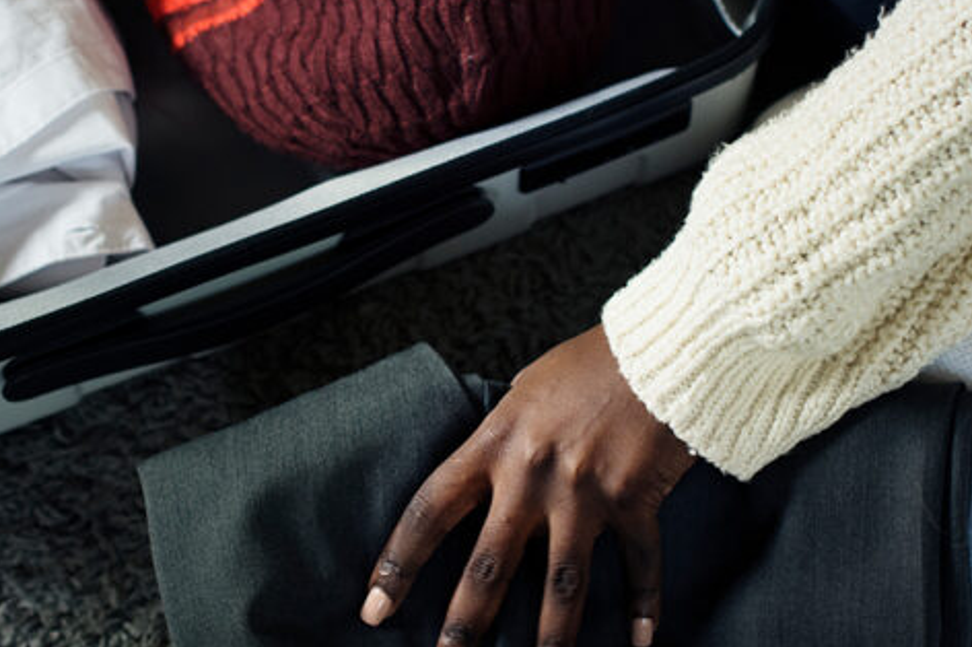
The physical length of the knit sweater cuff seen at x=715, y=367 comes to roughly 9 centimeters.
From the look of it, the knit sweater cuff seen at x=715, y=367 is 85 centimeters from the camera.
